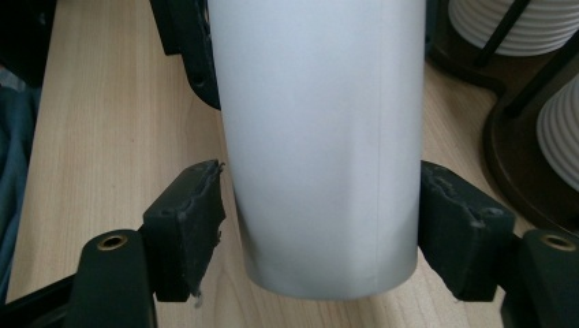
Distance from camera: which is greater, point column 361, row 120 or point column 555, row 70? Point column 555, row 70.
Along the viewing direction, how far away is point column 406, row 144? 2.7 inches.
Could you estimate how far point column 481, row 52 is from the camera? 6.9 inches.
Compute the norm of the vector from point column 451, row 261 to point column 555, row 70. 4.8 inches.
